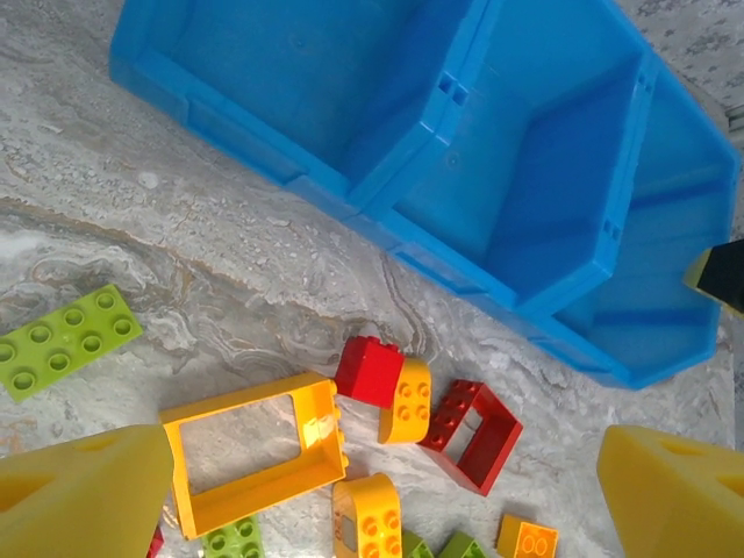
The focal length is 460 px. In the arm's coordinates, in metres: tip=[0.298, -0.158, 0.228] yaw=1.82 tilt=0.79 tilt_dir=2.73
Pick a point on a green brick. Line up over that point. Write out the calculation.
Green brick: pixel (64, 340)
Going straight down, the gripper lands at: (196, 384)
Gap right in the image ≈ -0.068 m
Gap up in the image ≈ 0.025 m
Image right, in the arm's axes = (cos(yaw), sin(yaw)) = (cos(1.82), sin(1.82)) = (-0.247, 0.969)
Image up, in the arm's axes = (-sin(yaw), cos(yaw)) = (-0.969, -0.247)
Move = gap right · image right + gap up · image up = -0.068 · (-0.247, 0.969) + 0.025 · (-0.969, -0.247) = (-0.007, -0.072) m
Target = tip + move = (0.298, -0.158) + (-0.007, -0.072) = (0.291, -0.230) m
Length of the move = √((-0.007)² + (-0.072)²) = 0.072 m
Already lined up (within 0.02 m)? 0.072 ≥ 0.02, so no
